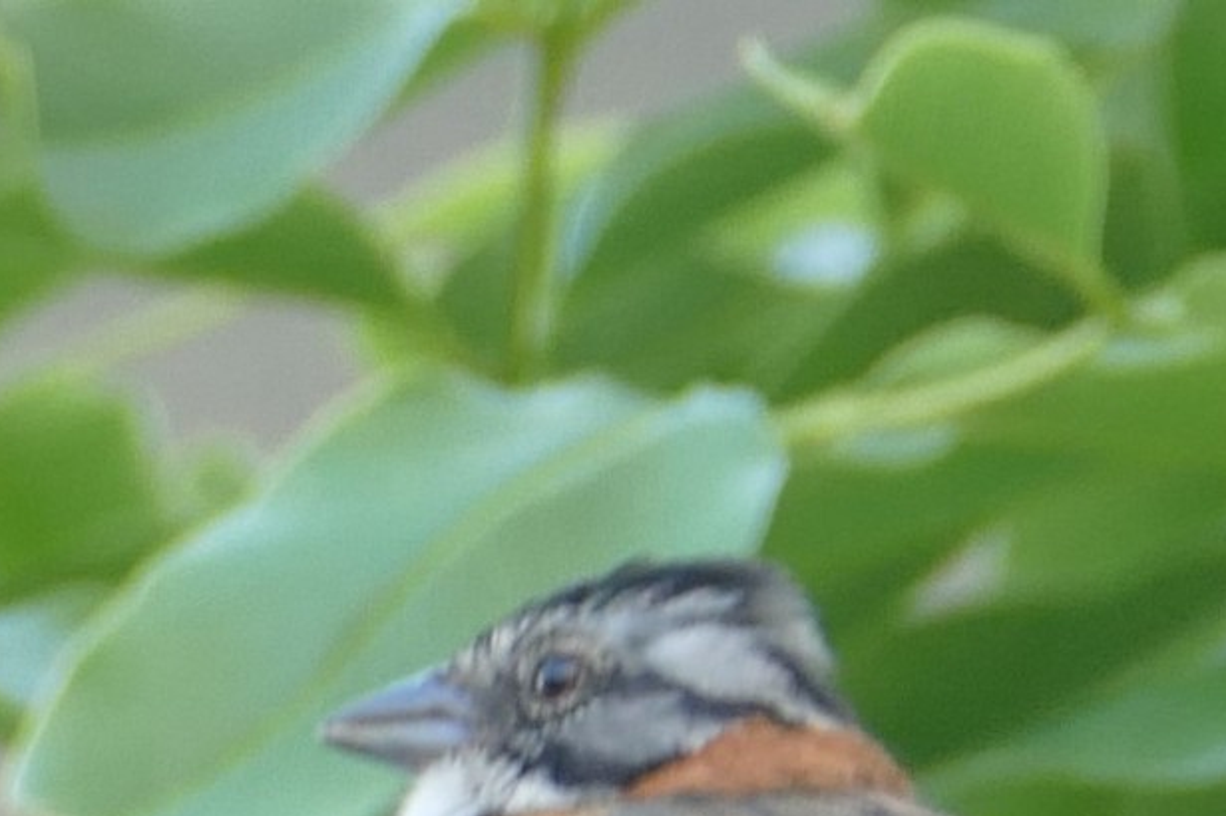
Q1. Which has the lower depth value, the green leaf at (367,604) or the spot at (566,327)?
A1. the green leaf at (367,604)

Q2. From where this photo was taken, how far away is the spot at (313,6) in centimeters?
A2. 40.8 cm

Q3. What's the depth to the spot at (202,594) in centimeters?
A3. 38.0 cm

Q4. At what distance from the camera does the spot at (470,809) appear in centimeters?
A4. 43.5 cm

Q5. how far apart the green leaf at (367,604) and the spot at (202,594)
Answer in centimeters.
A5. 1.3 cm

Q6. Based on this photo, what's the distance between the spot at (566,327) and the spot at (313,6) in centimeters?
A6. 5.0 cm

